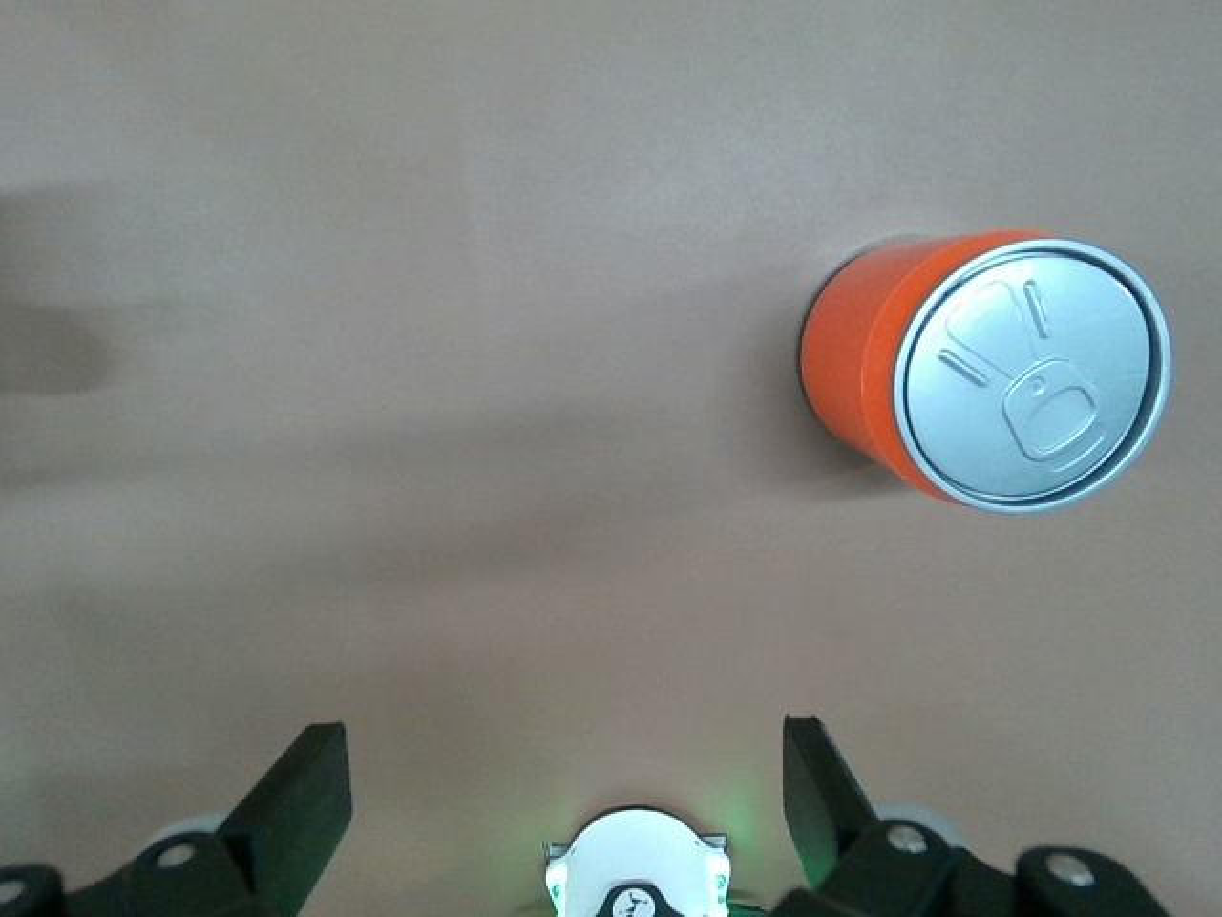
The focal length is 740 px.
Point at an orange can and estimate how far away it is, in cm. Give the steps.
Location: (995, 363)
Edges: (985, 232), (985, 509)
Size in the image = 509 − 232 = 277 px
True size ≈ 16.7 cm
Distance from the camera = focal length × true size ÷ size in the image = 740 × 16.7 ÷ 277 = 44.6 cm
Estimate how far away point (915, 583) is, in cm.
68.4
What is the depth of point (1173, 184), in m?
0.601
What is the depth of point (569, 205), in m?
0.608
